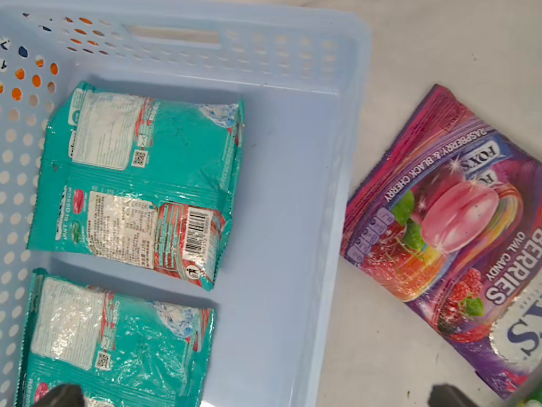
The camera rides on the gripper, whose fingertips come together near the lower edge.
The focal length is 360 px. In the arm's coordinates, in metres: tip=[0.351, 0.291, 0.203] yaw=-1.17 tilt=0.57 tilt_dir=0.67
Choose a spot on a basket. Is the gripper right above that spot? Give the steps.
Basket: pixel (284, 212)
Spot straight below the gripper: (295, 292)
Gap right in the image ≈ -0.010 m
Gap up in the image ≈ 0.056 m
Image right, in the arm's axes = (cos(yaw), sin(yaw)) = (cos(-1.17), sin(-1.17)) = (0.390, -0.921)
Image up, in the arm's axes = (-sin(yaw), cos(yaw)) = (0.921, 0.390)
Move = gap right × image right + gap up × image up = -0.010 × (0.390, -0.921) + 0.056 × (0.921, 0.390) = (0.048, 0.031) m
Target = tip + move = (0.351, 0.291) + (0.048, 0.031) = (0.399, 0.322) m
Distance to move = √(0.048² + 0.031²) = 0.057 m
Lined up (within 0.02 m)? 0.057 ≥ 0.02, so no
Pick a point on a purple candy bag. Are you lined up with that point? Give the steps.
Purple candy bag: pixel (483, 244)
Spot straight below the gripper: (295, 292)
Gap right in the image ≈ 0.122 m
Gap up in the image ≈ 0.036 m
Image right, in the arm's axes = (cos(yaw), sin(yaw)) = (cos(-1.17), sin(-1.17)) = (0.390, -0.921)
Image up, in the arm's axes = (-sin(yaw), cos(yaw)) = (0.921, 0.390)
Move = gap right × image right + gap up × image up = 0.122 × (0.390, -0.921) + 0.036 × (0.921, 0.390) = (0.081, -0.098) m
Target = tip + move = (0.351, 0.291) + (0.081, -0.098) = (0.432, 0.193) m
Distance to move = √(0.081² + (-0.098)²) = 0.127 m
Lined up (within 0.02 m)? 0.127 ≥ 0.02, so no
